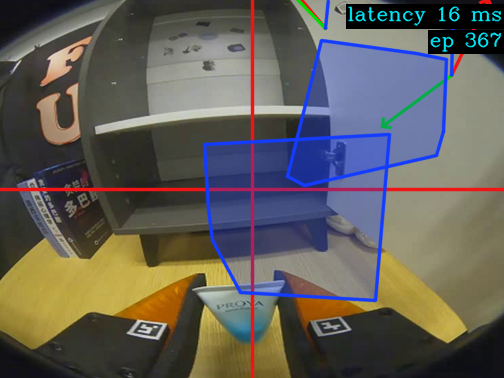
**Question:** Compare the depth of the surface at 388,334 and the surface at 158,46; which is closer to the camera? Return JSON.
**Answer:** {"result": "surface at 388,334"}

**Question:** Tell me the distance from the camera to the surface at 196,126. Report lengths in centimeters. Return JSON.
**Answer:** {"result_cm": 55.1}

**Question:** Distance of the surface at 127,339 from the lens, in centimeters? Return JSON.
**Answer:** {"result_cm": 5.4}

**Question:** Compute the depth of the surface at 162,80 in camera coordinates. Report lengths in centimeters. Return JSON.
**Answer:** {"result_cm": 49.2}

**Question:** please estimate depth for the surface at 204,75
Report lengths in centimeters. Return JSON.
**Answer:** {"result_cm": 51.0}

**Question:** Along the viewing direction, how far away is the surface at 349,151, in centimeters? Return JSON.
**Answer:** {"result_cm": 30.3}

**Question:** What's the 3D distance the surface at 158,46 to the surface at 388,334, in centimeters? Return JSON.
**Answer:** {"result_cm": 72.0}

